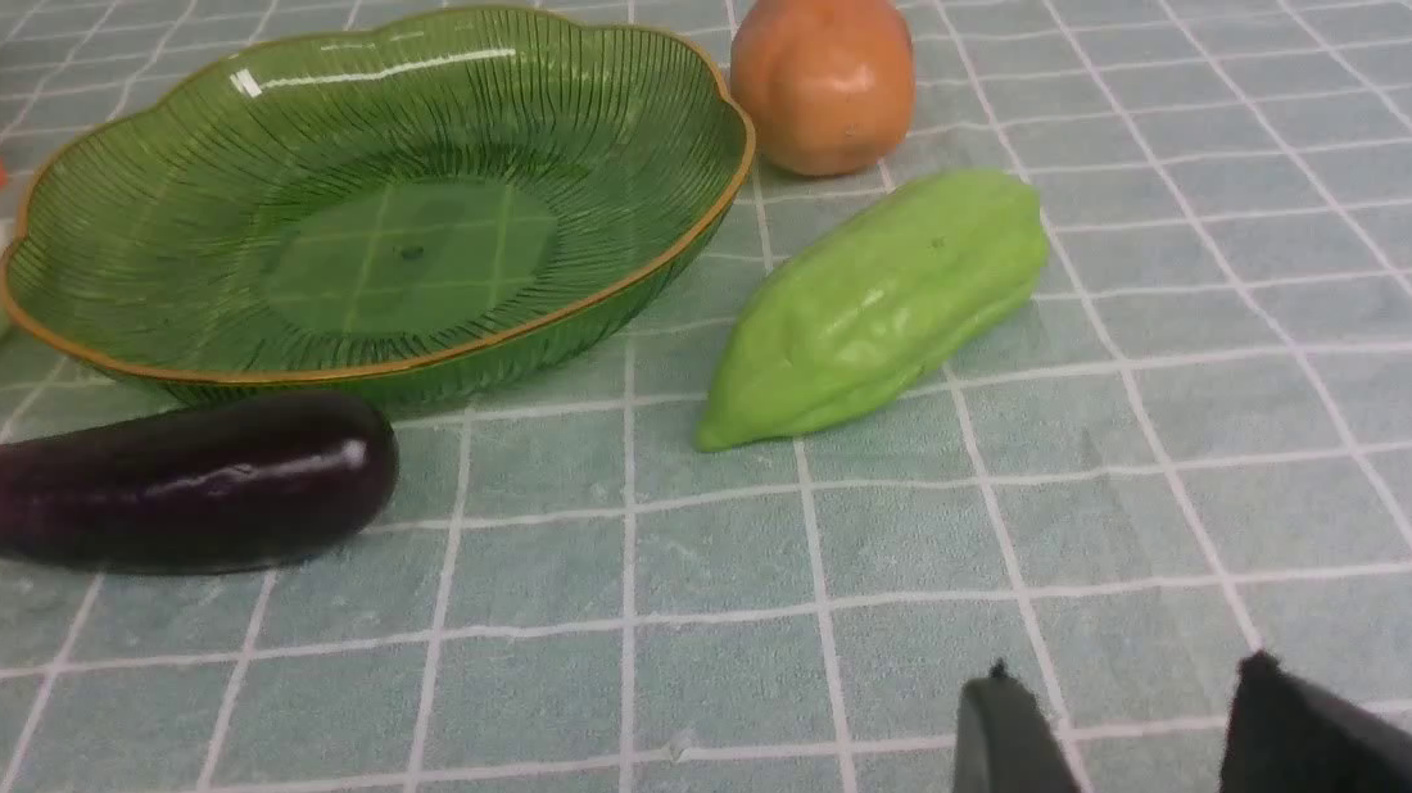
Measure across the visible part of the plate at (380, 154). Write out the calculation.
Physical size ≈ 23.8 cm
Edge pixels: (6, 289), (753, 152)
Size in the image = √((753 - 6)² + (289 - 152)²) = 759 px
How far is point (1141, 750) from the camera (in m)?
0.247
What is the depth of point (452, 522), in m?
0.318
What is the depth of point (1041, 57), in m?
0.493
